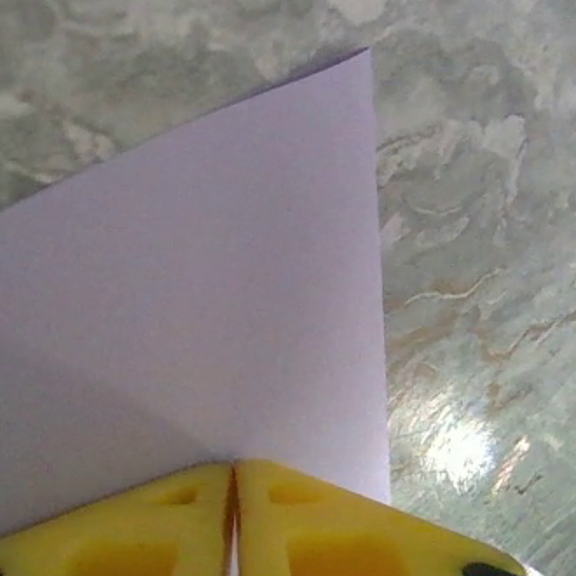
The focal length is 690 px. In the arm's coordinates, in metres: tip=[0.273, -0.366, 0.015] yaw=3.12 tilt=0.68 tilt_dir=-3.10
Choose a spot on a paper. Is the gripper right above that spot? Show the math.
Paper: pixel (168, 313)
Spot straight below the gripper: (225, 496)
Offset right in the image ≈ -0.010 m
Offset up in the image ≈ 0.033 m
Image right, in the arm's axes = (cos(yaw), sin(yaw)) = (cos(3.12), sin(3.12)) = (-1.000, 0.022)
Image up, in the arm's axes = (-sin(yaw), cos(yaw)) = (-0.022, -1.000)
Move = offset right × image right + offset up × image up = -0.010 × (-1.000, 0.022) + 0.033 × (-0.022, -1.000) = (0.009, -0.033) m
New position = tip + move = (0.273, -0.366) + (0.009, -0.033) = (0.282, -0.399) m
Length of the move = √(0.009² + (-0.033)²) = 0.034 m
Lined up (within 0.02 m)? 0.034 ≥ 0.02, so no
